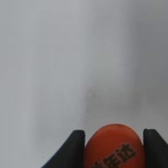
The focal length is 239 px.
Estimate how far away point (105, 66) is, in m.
0.146
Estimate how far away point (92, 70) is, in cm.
14.7
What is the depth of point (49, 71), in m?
0.150
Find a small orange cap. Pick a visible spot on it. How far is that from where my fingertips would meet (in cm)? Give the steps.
Where the fingertips would meet: at (115, 148), depth ≈ 12.1 cm
Small orange cap: at (115, 159), depth ≈ 10.2 cm
Forward = object depth − fingertip depth = 10.2 − 12.1 = -1.9 cm
Right of the fingertips ≈ 0.0 cm
Down from the fingertips ≈ 0.0 cm
Distance = √(forward² + right² + down²) = √((-1.9)² + 0.0² + 0.0²) = 1.9 cm
